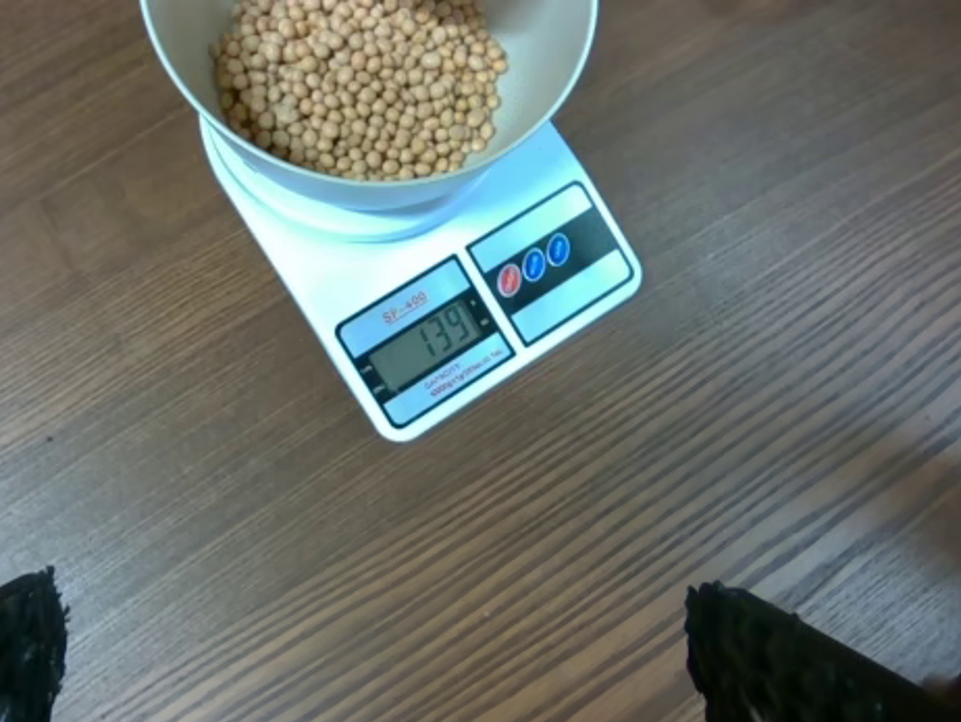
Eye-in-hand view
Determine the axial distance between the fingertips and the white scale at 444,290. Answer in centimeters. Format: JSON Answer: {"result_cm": 22.9}
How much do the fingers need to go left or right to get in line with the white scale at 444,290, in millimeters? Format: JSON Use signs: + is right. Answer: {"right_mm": 24}
